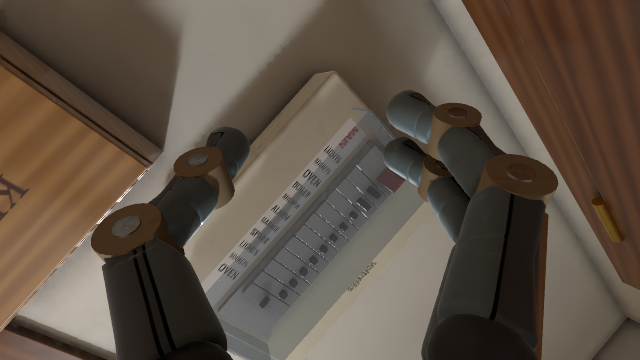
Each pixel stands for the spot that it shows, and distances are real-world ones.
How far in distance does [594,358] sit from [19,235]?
123.8 cm

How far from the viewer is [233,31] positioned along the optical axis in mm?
362

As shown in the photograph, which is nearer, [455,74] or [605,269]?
[455,74]

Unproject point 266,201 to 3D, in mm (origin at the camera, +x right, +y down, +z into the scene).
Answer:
(-60, 24, 349)

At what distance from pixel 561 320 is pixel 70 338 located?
3.198ft

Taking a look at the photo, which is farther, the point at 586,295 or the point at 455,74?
the point at 586,295

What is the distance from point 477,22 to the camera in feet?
1.19

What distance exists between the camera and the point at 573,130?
1.230ft

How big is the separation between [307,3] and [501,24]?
224 mm

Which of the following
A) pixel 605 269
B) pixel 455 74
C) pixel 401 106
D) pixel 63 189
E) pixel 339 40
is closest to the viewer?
pixel 401 106

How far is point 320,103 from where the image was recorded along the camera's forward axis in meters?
0.34

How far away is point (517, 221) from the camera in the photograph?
62mm

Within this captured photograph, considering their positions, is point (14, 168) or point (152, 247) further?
point (14, 168)

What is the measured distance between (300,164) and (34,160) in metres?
0.24

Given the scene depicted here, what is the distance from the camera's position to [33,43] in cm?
30.8

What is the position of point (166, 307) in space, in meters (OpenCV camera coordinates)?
(-0.030, 0.025, 0.061)

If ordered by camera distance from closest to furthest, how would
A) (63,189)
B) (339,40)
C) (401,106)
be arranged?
(401,106) < (63,189) < (339,40)

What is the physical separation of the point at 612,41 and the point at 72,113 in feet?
1.51

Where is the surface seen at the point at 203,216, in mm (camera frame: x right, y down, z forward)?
(-35, 11, 92)

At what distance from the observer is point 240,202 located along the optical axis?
33.9 cm

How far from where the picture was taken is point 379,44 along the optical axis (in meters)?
0.42

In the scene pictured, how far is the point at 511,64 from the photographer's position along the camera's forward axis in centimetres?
37.8

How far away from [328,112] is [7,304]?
1.168 feet
